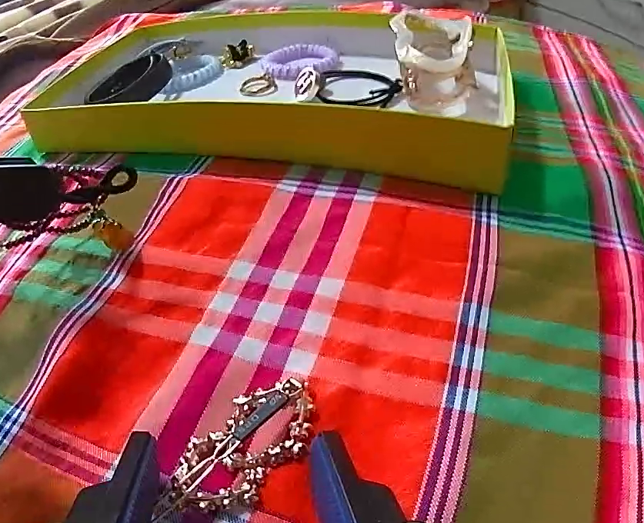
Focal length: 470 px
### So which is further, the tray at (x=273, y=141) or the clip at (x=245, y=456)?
The tray

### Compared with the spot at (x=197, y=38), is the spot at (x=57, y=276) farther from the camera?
No

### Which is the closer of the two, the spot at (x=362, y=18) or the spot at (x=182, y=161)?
The spot at (x=182, y=161)

